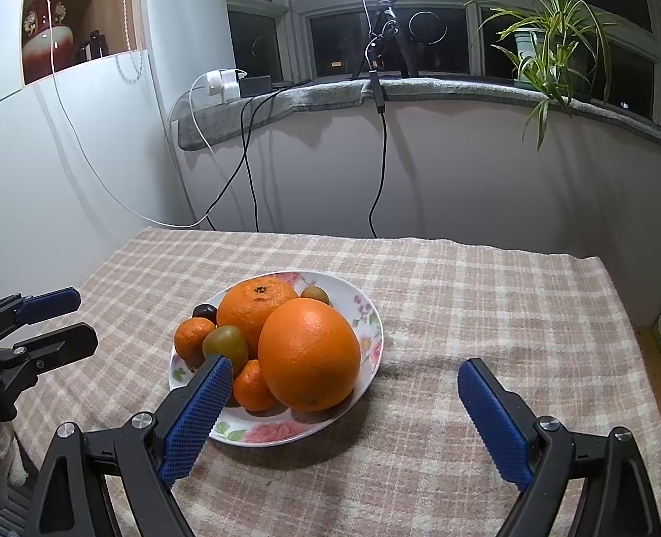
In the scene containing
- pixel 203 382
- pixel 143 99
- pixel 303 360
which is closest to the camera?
pixel 203 382

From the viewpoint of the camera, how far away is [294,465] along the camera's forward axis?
17.0cm

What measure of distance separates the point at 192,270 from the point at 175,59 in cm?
54.8

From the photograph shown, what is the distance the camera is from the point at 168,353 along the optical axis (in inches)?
10.59

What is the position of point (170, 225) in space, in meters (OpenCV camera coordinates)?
(-0.379, -0.103, 0.636)

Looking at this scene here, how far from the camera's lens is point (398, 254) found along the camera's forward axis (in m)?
0.35

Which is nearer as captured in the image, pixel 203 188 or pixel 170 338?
pixel 170 338

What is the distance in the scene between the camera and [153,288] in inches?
14.43

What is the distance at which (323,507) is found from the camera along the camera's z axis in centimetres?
14.3

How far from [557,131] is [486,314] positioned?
325 mm

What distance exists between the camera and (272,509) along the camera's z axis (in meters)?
0.14

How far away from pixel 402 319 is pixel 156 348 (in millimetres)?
258

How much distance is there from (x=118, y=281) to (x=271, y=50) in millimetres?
1063

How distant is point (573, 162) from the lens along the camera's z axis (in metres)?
0.34

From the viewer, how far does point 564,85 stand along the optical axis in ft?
0.68

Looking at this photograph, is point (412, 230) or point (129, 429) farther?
point (412, 230)

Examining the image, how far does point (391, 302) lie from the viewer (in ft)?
0.95

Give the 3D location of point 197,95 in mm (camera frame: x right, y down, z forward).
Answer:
(-299, -385, 543)

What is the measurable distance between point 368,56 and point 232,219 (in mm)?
454

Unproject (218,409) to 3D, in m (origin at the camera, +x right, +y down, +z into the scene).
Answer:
(-0.041, 0.051, 0.096)

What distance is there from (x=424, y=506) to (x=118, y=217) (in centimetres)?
65.8

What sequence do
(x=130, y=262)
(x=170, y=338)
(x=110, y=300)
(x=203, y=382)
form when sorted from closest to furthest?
(x=203, y=382)
(x=170, y=338)
(x=110, y=300)
(x=130, y=262)

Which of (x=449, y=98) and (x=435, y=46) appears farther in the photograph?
(x=435, y=46)
